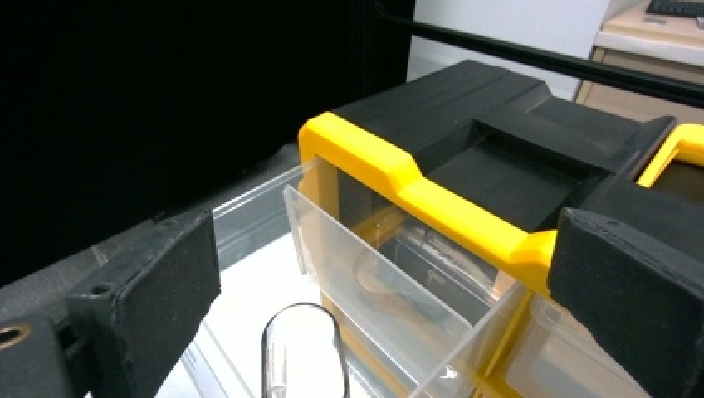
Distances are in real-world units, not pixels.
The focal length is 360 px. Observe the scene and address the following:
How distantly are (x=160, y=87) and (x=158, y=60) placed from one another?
81mm

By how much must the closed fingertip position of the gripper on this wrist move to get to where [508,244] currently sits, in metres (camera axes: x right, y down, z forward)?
(0.047, 0.008, 0.015)

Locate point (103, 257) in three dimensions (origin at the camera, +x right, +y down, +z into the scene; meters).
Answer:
(-0.934, 0.219, 1.353)

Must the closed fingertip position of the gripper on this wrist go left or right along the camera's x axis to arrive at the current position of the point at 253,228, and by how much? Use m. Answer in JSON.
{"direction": "left", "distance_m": 0.059}

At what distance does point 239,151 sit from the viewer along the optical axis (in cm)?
144.6

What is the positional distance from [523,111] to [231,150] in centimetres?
135.1

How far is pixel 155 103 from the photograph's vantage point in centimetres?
111.8

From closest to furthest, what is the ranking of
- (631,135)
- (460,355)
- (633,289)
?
(633,289) < (460,355) < (631,135)

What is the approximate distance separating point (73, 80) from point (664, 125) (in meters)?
1.208

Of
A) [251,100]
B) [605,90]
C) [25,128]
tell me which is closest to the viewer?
[25,128]

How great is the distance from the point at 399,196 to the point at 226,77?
4.032 ft

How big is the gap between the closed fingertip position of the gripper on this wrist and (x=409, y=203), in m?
0.043

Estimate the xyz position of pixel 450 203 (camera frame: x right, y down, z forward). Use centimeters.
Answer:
(4.1, 0.1, 14.6)

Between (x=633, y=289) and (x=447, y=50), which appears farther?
(x=447, y=50)

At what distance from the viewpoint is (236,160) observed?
1463 millimetres

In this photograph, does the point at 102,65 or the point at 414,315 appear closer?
the point at 414,315

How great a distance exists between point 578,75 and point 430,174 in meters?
0.955

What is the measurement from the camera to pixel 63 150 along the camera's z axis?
1023 mm

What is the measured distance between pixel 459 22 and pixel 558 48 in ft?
1.156

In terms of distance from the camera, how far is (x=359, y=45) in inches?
52.29

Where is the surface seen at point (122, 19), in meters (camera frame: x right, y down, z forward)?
(-0.601, -0.477, 0.940)

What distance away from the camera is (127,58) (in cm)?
99.9

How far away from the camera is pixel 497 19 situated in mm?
1170

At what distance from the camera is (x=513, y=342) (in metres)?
0.158

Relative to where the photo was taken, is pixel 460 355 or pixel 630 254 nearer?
pixel 630 254

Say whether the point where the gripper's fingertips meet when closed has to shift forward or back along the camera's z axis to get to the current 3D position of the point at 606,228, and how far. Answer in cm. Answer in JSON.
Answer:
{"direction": "back", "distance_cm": 3.5}

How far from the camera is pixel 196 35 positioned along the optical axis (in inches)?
42.61
